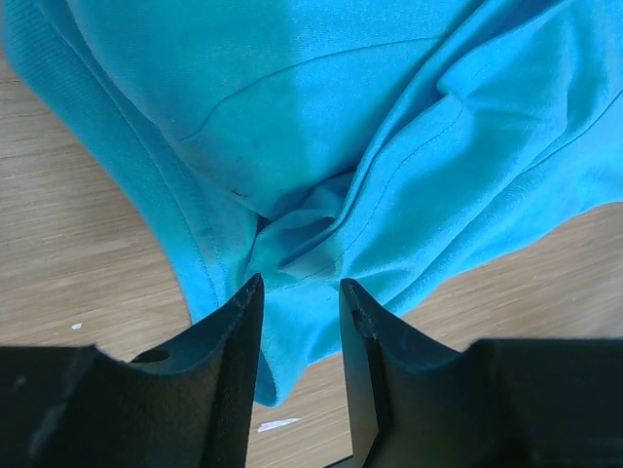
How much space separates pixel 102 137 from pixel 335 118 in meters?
0.077

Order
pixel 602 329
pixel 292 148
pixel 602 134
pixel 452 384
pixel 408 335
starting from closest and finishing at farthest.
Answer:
1. pixel 452 384
2. pixel 408 335
3. pixel 292 148
4. pixel 602 134
5. pixel 602 329

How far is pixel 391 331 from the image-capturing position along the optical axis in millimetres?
91

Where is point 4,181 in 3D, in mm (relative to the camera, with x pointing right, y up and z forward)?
(-99, 17, 121)

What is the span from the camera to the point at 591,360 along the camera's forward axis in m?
0.034

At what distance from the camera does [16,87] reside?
107 millimetres

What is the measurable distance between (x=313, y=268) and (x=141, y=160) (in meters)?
0.076

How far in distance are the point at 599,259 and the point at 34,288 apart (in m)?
0.409

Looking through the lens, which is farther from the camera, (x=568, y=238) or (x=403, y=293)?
(x=568, y=238)

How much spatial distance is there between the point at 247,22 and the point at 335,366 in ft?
0.762

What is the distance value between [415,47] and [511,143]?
0.055 metres

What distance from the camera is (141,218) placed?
147 mm

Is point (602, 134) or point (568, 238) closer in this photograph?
point (602, 134)

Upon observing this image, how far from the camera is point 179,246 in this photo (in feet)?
0.512

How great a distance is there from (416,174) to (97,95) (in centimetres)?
11.4

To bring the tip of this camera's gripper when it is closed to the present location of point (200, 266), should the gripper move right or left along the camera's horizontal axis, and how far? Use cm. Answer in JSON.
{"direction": "left", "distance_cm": 4.5}

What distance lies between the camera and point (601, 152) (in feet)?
0.706

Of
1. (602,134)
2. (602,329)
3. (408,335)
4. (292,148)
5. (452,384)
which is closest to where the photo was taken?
(452,384)

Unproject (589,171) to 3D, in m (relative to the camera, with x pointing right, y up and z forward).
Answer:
(0.165, 0.039, 0.226)

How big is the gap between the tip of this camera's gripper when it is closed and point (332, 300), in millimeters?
56

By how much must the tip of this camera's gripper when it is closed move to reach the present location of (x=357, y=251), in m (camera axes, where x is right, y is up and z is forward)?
(0.022, 0.012, 0.009)

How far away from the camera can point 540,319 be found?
1.218 feet

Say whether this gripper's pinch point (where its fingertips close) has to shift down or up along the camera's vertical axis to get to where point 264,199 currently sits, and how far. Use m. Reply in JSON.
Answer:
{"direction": "up", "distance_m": 0.032}

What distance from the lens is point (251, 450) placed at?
312mm

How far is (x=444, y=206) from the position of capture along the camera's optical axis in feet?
0.505

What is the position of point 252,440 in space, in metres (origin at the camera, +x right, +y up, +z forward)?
(-0.048, -0.162, 0.302)

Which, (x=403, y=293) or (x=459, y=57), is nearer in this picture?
(x=459, y=57)
